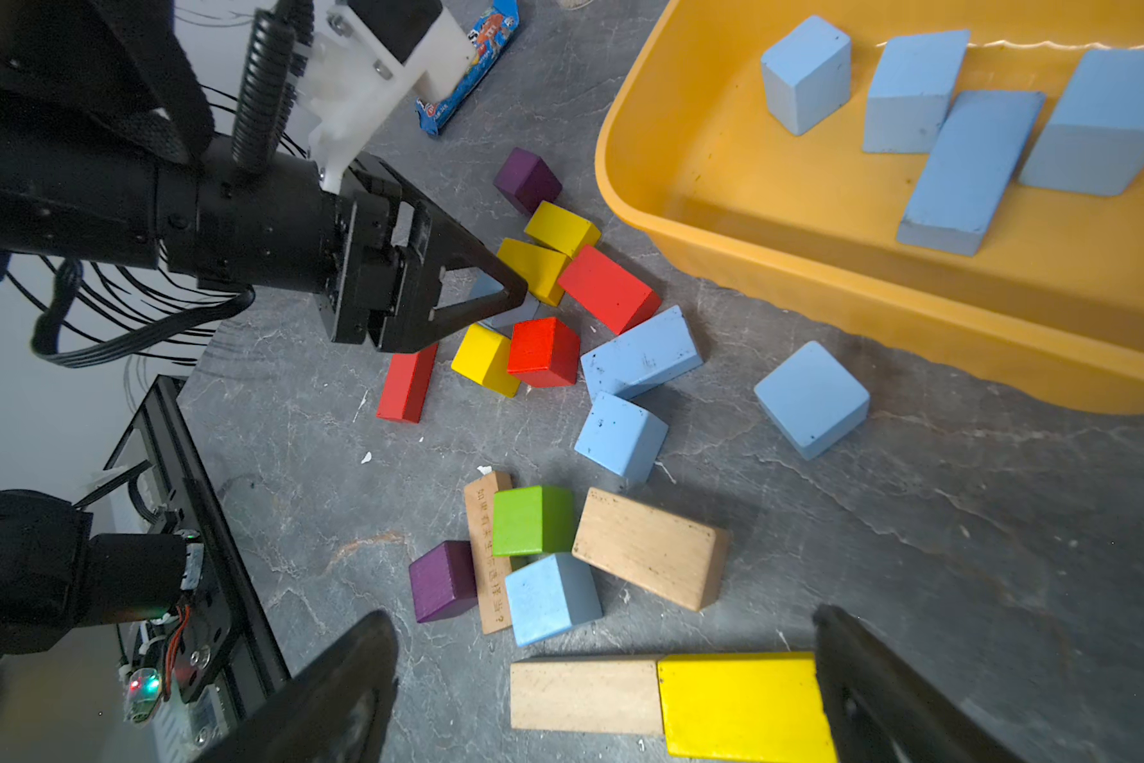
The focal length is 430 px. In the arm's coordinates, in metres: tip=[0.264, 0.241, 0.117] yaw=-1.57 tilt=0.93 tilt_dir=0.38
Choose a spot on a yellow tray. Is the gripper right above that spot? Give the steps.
Yellow tray: pixel (1085, 311)
Going straight down, the gripper lands at: (701, 604)
Offset right in the picture ≈ 0.141 m
Offset up in the picture ≈ 0.092 m
Picture right, in the arm's axes = (cos(yaw), sin(yaw)) = (cos(-1.57), sin(-1.57)) = (0.001, -1.000)
Picture up, in the arm's axes = (-sin(yaw), cos(yaw)) = (1.000, 0.001)
Move = offset right × picture right + offset up × picture up = 0.141 × (0.001, -1.000) + 0.092 × (1.000, 0.001) = (0.092, -0.141) m
Goal = tip + move = (0.264, 0.241) + (0.092, -0.141) = (0.356, 0.100) m
Distance to move = √(0.092² + (-0.141)²) = 0.168 m
Lined up (within 0.02 m)? 0.168 ≥ 0.02, so no
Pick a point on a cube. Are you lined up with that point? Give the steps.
Cube: pixel (815, 399)
Going straight down, the gripper lands at: (701, 604)
Offset right in the picture ≈ 0.050 m
Offset up in the picture ≈ 0.067 m
Picture right, in the arm's axes = (cos(yaw), sin(yaw)) = (cos(-1.57), sin(-1.57)) = (0.001, -1.000)
Picture up, in the arm's axes = (-sin(yaw), cos(yaw)) = (1.000, 0.001)
Move = offset right × picture right + offset up × picture up = 0.050 × (0.001, -1.000) + 0.067 × (1.000, 0.001) = (0.067, -0.050) m
Goal = tip + move = (0.264, 0.241) + (0.067, -0.050) = (0.331, 0.191) m
Distance to move = √(0.067² + (-0.050)²) = 0.084 m
Lined up (within 0.02 m)? 0.084 ≥ 0.02, so no
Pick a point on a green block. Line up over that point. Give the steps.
Green block: pixel (533, 512)
Going straight down, the gripper lands at: (701, 604)
Offset right in the picture ≈ -0.078 m
Offset up in the picture ≈ 0.034 m
Picture right, in the arm's axes = (cos(yaw), sin(yaw)) = (cos(-1.57), sin(-1.57)) = (0.001, -1.000)
Picture up, in the arm's axes = (-sin(yaw), cos(yaw)) = (1.000, 0.001)
Move = offset right × picture right + offset up × picture up = -0.078 × (0.001, -1.000) + 0.034 × (1.000, 0.001) = (0.034, 0.078) m
Goal = tip + move = (0.264, 0.241) + (0.034, 0.078) = (0.298, 0.319) m
Distance to move = √(0.034² + 0.078²) = 0.085 m
Lined up to begin with (within 0.02 m)? 0.085 ≥ 0.02, so no
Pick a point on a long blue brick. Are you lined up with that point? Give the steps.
Long blue brick: pixel (986, 130)
Going straight down, the gripper lands at: (701, 604)
Offset right in the picture ≈ 0.127 m
Offset up in the picture ≈ 0.164 m
Picture right, in the arm's axes = (cos(yaw), sin(yaw)) = (cos(-1.57), sin(-1.57)) = (0.001, -1.000)
Picture up, in the arm's axes = (-sin(yaw), cos(yaw)) = (1.000, 0.001)
Move = offset right × picture right + offset up × picture up = 0.127 × (0.001, -1.000) + 0.164 × (1.000, 0.001) = (0.164, -0.127) m
Goal = tip + move = (0.264, 0.241) + (0.164, -0.127) = (0.428, 0.114) m
Distance to move = √(0.164² + (-0.127)²) = 0.207 m
Lined up (within 0.02 m)? 0.207 ≥ 0.02, so no
